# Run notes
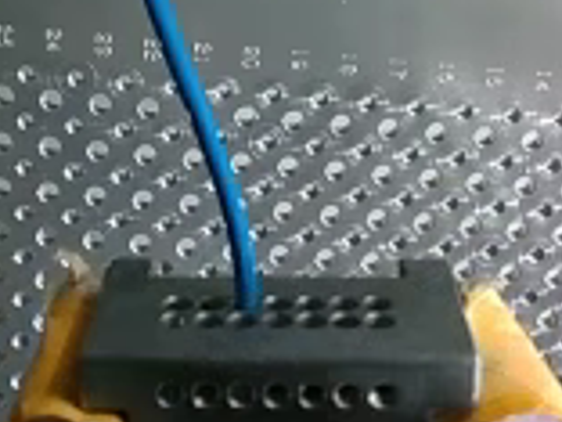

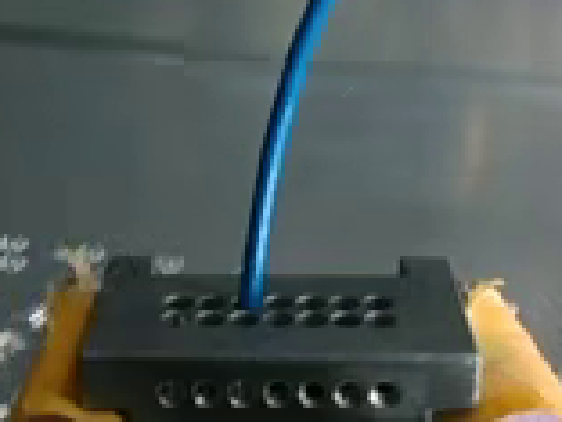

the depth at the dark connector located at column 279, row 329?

Approximately 0.114m.

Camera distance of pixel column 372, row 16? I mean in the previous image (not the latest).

It's about 0.432m away.

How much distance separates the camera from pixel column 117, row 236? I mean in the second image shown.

Pixel column 117, row 236 sits about 0.264m away.

